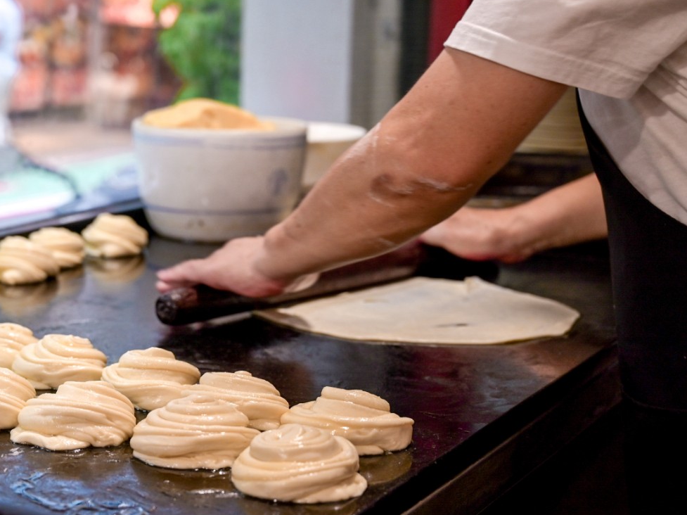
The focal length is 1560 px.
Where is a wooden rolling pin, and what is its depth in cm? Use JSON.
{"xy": [324, 285], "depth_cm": 160.6}
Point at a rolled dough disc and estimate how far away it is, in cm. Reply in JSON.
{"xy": [432, 314], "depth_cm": 156.5}
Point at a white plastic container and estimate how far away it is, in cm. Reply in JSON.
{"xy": [219, 178], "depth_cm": 183.6}
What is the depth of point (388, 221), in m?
1.288
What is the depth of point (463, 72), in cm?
118.3
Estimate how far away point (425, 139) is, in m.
1.221
